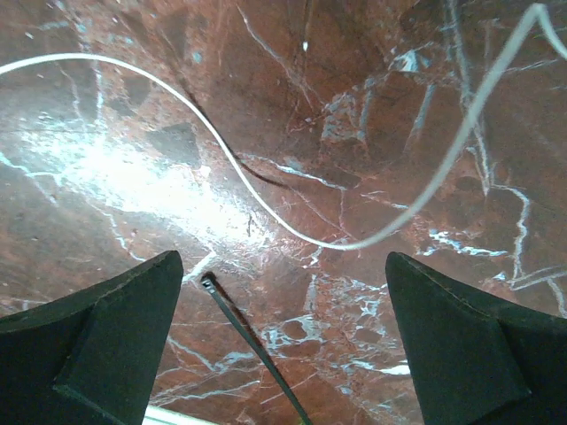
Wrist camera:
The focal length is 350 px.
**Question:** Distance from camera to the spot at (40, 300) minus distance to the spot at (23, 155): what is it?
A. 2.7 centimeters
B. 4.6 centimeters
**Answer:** B

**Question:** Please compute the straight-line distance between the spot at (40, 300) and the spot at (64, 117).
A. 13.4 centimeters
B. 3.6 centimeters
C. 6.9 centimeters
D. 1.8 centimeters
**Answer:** A

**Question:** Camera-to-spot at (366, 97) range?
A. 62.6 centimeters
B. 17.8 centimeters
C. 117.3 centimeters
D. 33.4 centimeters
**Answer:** B

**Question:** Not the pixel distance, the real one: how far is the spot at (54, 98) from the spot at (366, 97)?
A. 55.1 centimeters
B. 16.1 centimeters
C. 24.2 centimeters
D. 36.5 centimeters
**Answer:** B

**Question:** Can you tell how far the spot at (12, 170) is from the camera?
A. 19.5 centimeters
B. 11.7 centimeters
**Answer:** A

